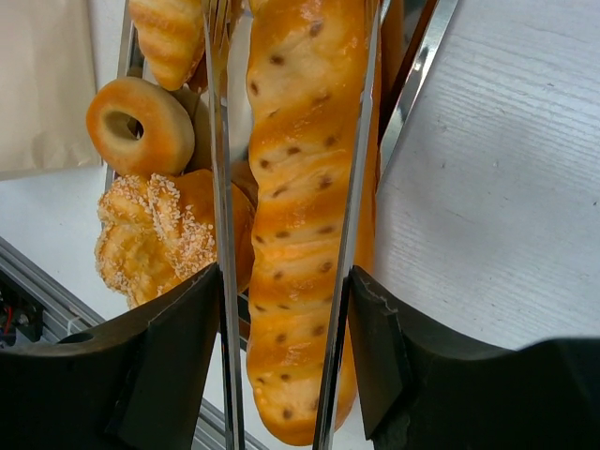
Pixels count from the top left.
**In the frame, are the gripper jaws left or right of the doughnut @ (142, 127)?**
right

**To reach the baguette @ (300, 187), does the doughnut @ (142, 127) need to go left or right, judging by the image?**
right

